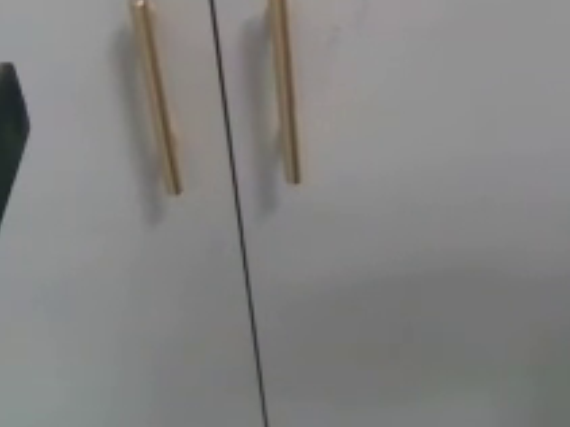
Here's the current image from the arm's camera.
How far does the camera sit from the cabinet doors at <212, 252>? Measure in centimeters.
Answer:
Roughly 67.8 centimeters from the viewpoint.
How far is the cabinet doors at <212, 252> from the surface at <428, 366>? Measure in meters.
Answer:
That's roughly 0.249 meters.
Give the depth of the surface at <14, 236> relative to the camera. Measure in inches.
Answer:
Roughly 25.1 inches from the viewpoint.
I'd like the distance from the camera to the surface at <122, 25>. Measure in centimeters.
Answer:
Maybe 53.6 centimeters.
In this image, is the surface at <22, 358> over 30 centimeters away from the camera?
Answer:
Yes
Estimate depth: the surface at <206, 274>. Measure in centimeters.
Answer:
Approximately 69.4 centimeters.
